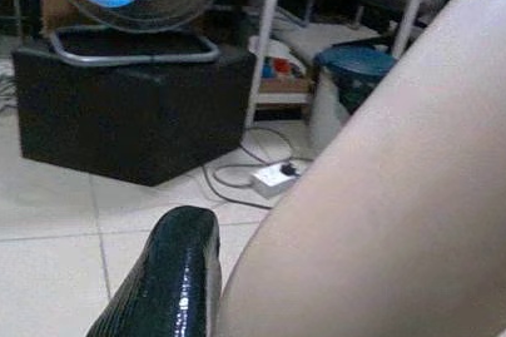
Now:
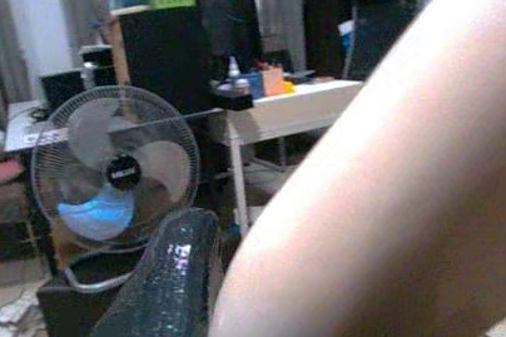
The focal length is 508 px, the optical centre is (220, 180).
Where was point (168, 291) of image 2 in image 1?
on the gripper
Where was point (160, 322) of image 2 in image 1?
on the gripper
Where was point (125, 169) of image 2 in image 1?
out of view
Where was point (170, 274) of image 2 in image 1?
on the gripper
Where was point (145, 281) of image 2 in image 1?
on the gripper
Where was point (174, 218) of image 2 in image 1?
on the gripper
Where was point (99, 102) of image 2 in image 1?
out of view
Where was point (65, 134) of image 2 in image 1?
out of view
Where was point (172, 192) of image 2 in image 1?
out of view
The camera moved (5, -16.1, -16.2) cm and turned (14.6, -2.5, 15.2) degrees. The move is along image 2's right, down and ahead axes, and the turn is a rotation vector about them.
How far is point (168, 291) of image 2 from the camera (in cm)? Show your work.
In image 1: it moves with the camera, so can't triangulate
Depth ~ 6.6 cm
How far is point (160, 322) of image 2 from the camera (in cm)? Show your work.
In image 1: it moves with the camera, so can't triangulate
Depth ~ 6.1 cm
